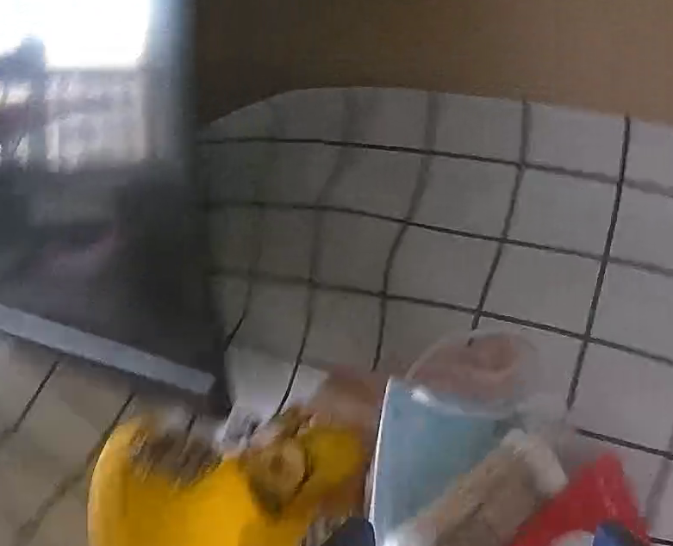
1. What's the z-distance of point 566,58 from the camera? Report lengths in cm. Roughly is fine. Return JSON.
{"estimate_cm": 28}
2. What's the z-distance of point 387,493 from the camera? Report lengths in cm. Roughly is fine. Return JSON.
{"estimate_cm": 22}
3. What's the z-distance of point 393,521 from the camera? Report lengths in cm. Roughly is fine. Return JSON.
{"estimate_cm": 21}
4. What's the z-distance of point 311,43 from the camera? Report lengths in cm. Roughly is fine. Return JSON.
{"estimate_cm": 36}
